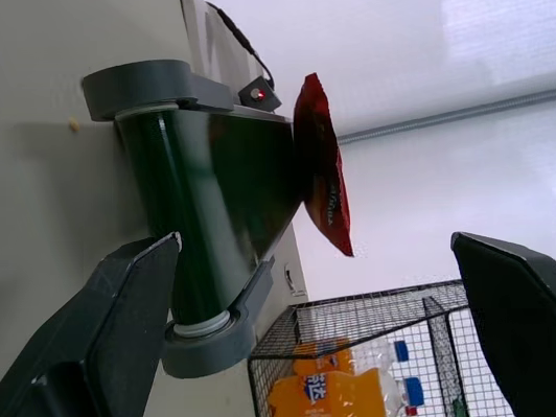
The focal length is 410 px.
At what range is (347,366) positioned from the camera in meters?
0.444

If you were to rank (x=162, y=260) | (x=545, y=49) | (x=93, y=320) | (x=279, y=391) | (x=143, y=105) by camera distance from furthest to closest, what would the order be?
(x=545, y=49) > (x=279, y=391) > (x=143, y=105) > (x=162, y=260) > (x=93, y=320)

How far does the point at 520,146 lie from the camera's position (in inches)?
33.77

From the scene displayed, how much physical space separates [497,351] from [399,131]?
0.820m

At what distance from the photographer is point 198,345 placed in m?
0.136

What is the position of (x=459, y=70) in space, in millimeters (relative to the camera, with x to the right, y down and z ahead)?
(357, -272, 815)

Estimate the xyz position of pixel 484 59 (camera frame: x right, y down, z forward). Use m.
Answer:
(0.404, -0.293, 0.809)

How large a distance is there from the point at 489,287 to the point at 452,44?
0.837 metres

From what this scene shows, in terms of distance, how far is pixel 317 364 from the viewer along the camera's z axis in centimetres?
45.4

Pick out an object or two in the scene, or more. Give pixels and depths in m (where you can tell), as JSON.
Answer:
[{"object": "red bag", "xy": [324, 171]}, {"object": "belt", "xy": [212, 194], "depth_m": 0.149}]

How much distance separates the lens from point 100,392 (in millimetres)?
62

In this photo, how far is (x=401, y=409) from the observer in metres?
0.466

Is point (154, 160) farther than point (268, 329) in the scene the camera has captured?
No

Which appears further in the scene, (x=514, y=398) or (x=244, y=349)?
(x=244, y=349)

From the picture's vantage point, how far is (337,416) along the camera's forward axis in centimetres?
40.1

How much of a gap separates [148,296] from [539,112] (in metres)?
0.986

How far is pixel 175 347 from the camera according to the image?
0.138m

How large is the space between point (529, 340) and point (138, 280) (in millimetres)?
73
